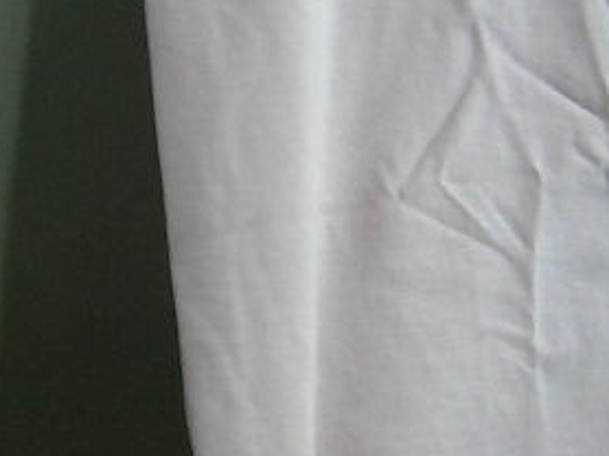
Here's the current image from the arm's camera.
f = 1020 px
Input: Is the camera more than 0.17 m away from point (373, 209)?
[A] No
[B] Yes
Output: [B] Yes
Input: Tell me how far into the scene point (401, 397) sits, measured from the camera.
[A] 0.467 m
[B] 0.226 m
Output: [B] 0.226 m
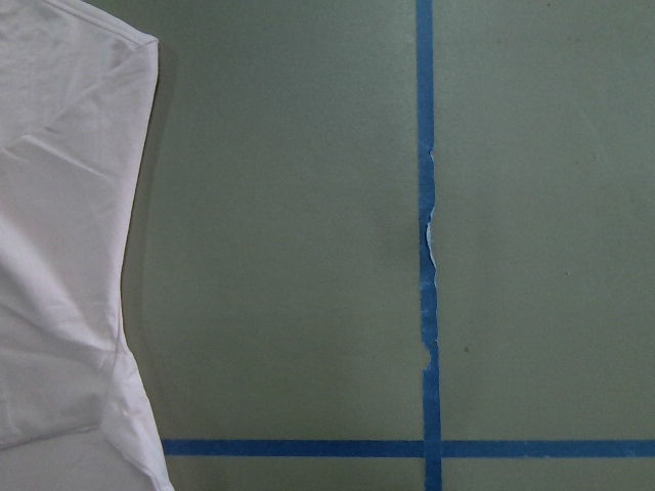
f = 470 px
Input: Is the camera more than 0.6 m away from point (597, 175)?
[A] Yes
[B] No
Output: [B] No
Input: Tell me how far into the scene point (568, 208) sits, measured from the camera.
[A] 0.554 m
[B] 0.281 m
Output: [B] 0.281 m
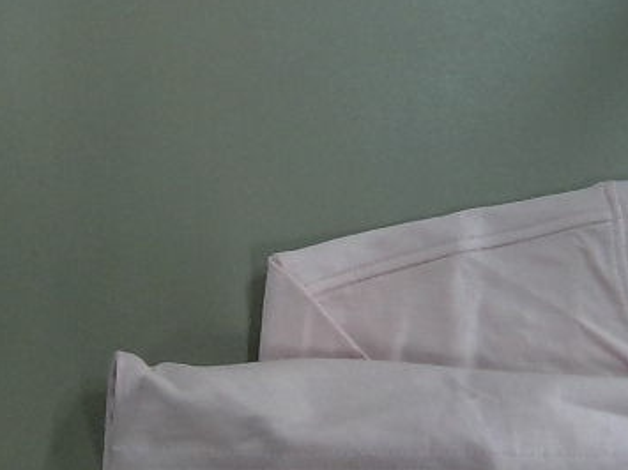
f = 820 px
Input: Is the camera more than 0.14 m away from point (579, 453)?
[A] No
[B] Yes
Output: [B] Yes
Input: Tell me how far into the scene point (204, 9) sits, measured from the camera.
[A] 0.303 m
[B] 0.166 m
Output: [A] 0.303 m
